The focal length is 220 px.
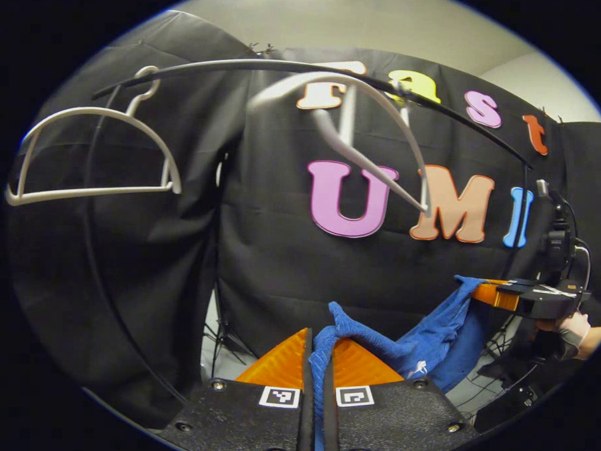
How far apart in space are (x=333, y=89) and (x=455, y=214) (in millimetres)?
699

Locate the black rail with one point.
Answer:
(265, 65)

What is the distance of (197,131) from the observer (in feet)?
2.013

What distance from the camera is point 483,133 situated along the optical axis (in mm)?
233

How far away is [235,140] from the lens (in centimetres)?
74.9

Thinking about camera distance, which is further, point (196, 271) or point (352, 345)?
point (196, 271)

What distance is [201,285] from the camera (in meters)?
0.774

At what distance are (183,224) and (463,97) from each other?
3.981 feet

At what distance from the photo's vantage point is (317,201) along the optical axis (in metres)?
0.739

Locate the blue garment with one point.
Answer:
(419, 337)

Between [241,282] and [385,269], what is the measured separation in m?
0.593

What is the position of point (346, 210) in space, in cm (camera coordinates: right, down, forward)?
(15.9, -6.0, 72.5)

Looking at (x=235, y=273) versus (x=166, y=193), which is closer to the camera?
(x=166, y=193)

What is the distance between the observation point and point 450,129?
569 millimetres

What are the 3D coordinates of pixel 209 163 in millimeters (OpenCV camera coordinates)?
(-331, -255, 690)

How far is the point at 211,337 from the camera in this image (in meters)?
0.993

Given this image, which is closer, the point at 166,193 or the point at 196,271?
the point at 166,193

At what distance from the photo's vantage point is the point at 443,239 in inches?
25.69

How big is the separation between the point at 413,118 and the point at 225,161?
735mm
